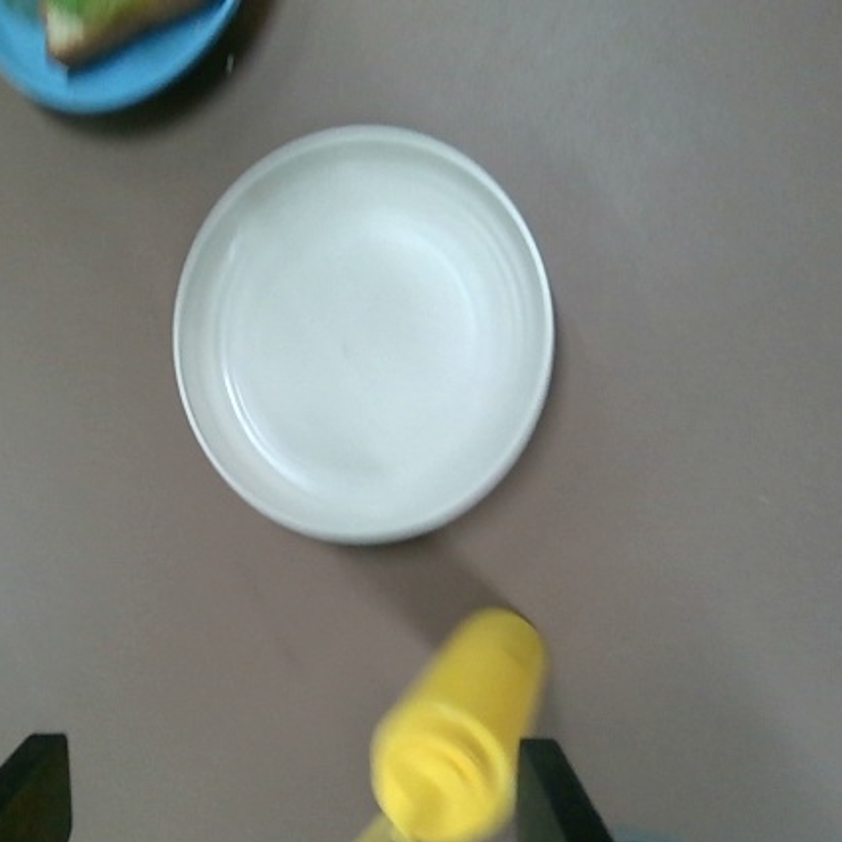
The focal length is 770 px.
In the wrist camera image, does the blue plate at <155, 58> need to be moved right or left to be at the yellow squeeze bottle at <445, 746>?
Answer: right
From where the camera sits, is the yellow squeeze bottle at <445, 746> farther or closer than the blue plate at <155, 58>?
Answer: closer
what vertical direction in the picture gets the gripper closer to the blue plate at <155, 58>, down or up?
Answer: up
in the photo, does the blue plate at <155, 58> have to go down or up to get to the yellow squeeze bottle at <445, 746>?
Answer: down
